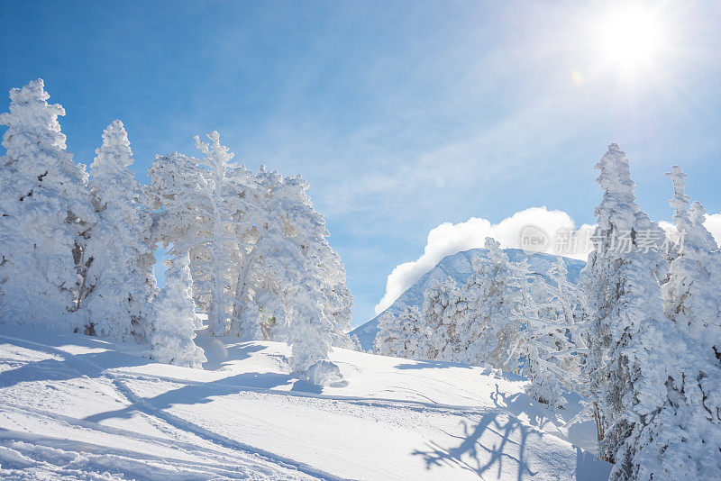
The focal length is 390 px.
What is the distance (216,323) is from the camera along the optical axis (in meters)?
22.9

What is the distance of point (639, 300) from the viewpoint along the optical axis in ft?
31.9

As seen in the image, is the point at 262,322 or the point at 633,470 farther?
the point at 262,322

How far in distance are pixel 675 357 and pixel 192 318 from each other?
15125 millimetres

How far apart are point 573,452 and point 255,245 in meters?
20.3

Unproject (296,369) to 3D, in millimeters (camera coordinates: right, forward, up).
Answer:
(-2417, 14648, -4851)

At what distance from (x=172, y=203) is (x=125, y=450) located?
20.5 meters

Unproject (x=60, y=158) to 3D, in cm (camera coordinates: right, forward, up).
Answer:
(-1417, 1847, 386)

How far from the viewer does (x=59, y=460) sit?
18.7 ft

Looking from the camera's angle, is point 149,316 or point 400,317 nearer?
point 149,316

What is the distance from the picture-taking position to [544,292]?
99.3ft

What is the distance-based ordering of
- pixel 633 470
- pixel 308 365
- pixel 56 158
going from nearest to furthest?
pixel 633 470
pixel 308 365
pixel 56 158

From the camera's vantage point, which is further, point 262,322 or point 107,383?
point 262,322

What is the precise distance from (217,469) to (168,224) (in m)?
21.6

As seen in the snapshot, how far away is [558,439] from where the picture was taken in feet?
38.1

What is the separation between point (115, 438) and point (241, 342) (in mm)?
14910

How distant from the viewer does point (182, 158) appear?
2619 cm

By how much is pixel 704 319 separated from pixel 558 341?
660 inches

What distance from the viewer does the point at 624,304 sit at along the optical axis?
10078mm

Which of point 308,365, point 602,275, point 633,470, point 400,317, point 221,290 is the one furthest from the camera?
point 400,317

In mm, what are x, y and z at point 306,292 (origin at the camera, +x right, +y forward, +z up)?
(-2065, 15039, -1996)

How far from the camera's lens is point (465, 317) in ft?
116

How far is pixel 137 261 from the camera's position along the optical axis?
21.1 m
